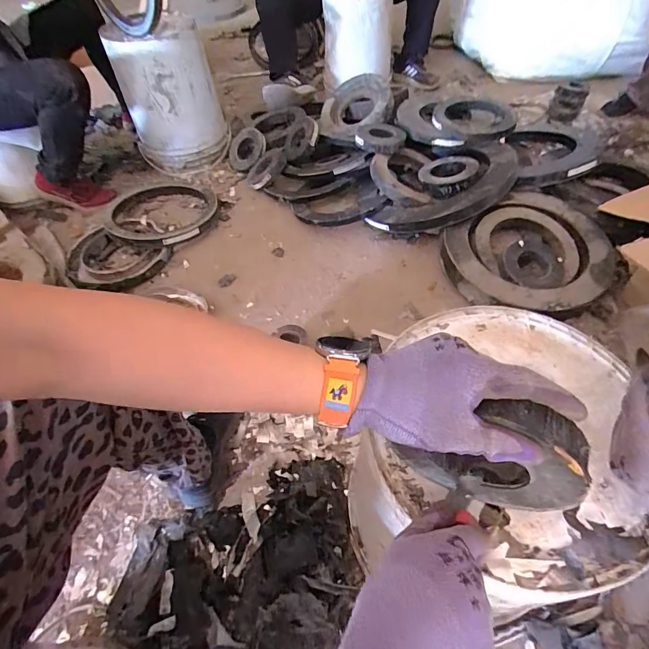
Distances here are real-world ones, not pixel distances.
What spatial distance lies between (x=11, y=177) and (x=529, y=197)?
1485mm

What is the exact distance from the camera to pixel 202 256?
1137 millimetres

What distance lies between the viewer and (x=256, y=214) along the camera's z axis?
1.22 m

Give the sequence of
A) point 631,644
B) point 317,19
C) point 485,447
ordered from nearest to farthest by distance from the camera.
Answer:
point 485,447 → point 631,644 → point 317,19

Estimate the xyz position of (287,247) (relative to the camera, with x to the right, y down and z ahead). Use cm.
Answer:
(-10.7, -22.2, 115.0)

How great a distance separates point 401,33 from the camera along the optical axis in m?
1.53

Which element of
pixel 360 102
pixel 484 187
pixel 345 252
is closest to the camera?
pixel 484 187

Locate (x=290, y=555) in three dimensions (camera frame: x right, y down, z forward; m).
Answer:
(-0.054, 0.363, 0.622)

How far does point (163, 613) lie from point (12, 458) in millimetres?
390

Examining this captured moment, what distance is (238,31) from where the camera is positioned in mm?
1776

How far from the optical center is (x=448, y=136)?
3.794 ft

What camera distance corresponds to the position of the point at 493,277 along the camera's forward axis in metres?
0.93

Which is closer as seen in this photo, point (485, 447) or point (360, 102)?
point (485, 447)

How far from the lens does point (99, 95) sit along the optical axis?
4.617 ft

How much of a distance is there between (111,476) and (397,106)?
48.72 inches

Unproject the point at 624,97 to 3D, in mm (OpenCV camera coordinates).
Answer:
(1079, -819, 1429)

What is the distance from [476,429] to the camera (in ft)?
0.84

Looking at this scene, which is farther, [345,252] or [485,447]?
[345,252]

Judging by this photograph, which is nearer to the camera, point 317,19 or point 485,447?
point 485,447

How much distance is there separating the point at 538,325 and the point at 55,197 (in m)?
1.36

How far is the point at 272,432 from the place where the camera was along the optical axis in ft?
2.69

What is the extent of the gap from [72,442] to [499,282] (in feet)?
2.87

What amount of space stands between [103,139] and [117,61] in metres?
0.40
